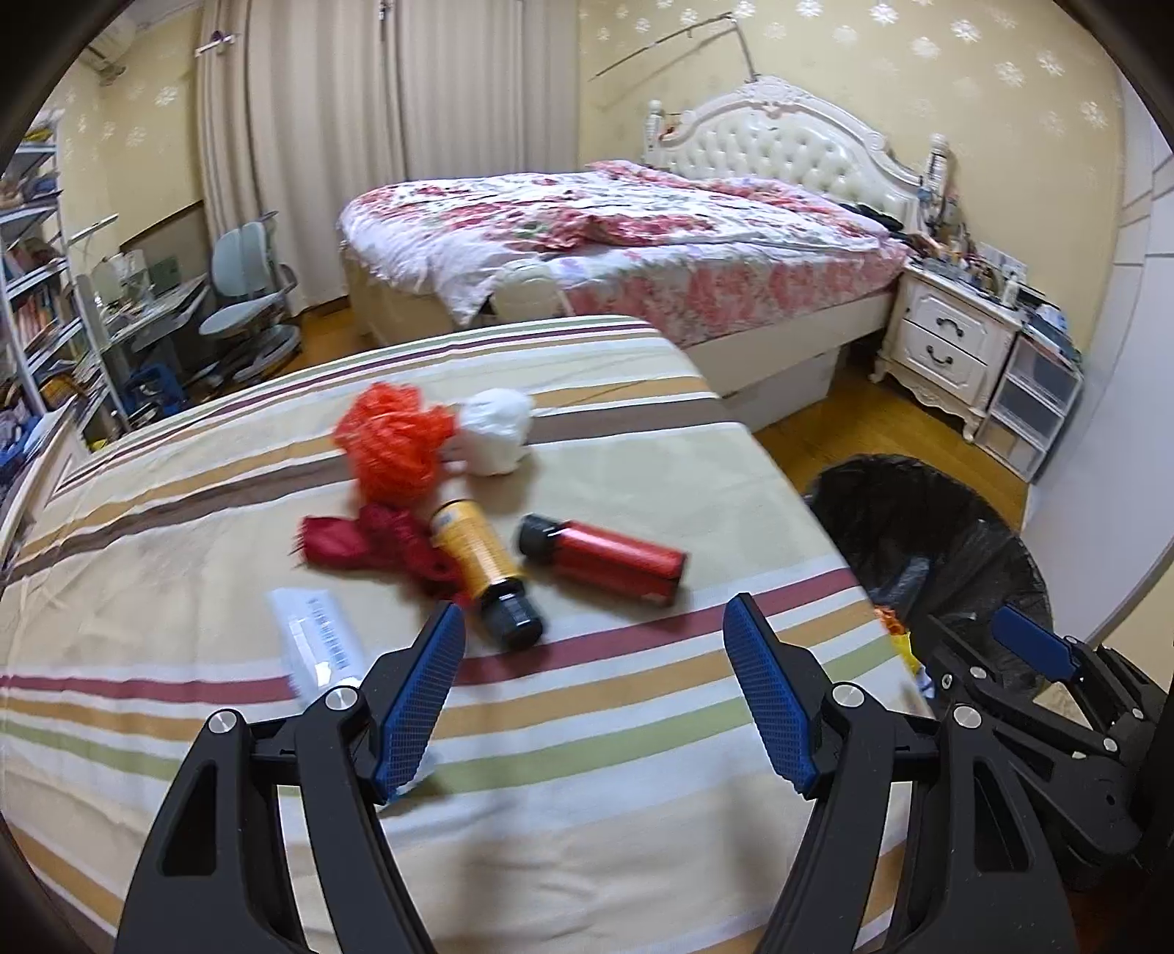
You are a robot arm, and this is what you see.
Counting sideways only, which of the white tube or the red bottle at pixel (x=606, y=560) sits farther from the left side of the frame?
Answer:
The red bottle.
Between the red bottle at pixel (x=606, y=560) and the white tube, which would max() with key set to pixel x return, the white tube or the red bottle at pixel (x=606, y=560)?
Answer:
The red bottle.
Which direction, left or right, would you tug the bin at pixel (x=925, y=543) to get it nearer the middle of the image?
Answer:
Left.
